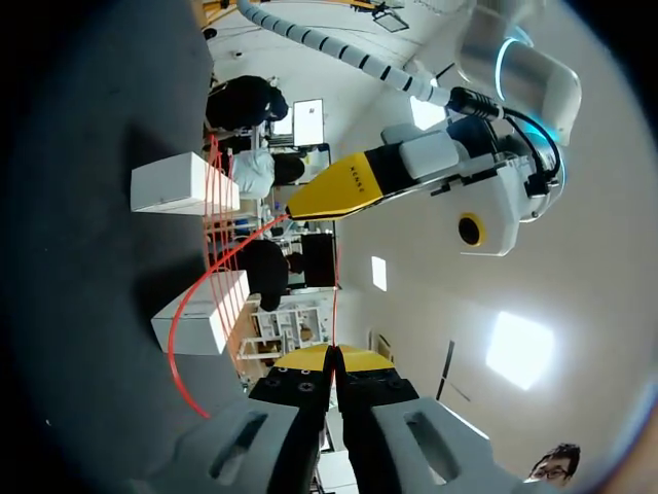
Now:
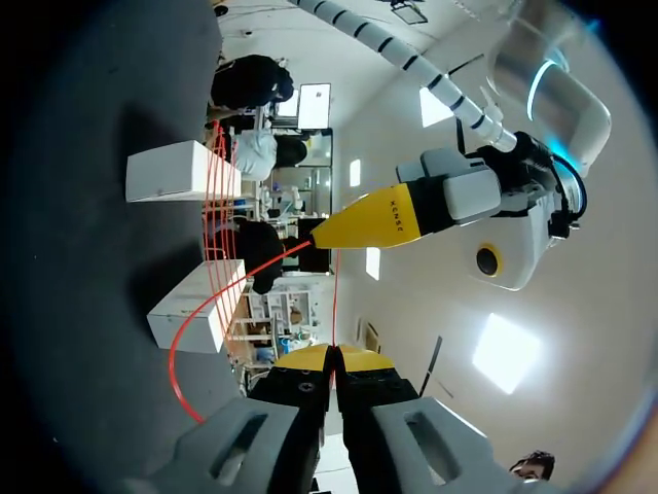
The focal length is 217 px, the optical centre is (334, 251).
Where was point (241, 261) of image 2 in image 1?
[243, 272]
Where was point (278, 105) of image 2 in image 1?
[273, 124]
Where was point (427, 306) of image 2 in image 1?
[436, 312]
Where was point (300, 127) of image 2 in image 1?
[297, 144]
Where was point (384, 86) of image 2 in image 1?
[375, 97]
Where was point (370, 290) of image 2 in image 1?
[379, 302]
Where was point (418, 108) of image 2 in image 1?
[410, 114]
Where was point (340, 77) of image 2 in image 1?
[331, 92]
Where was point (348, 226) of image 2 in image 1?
[316, 195]
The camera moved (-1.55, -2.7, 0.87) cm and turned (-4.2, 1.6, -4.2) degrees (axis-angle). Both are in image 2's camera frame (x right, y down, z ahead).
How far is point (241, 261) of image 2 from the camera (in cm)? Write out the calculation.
Match in image 1: (243, 272)
Lens distortion: too large to triangulate
Depth by eye ~ 47.6 cm
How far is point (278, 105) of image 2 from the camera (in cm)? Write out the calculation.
Match in image 1: (273, 124)
Lens distortion: too large to triangulate
Depth by eye ~ 204.1 cm
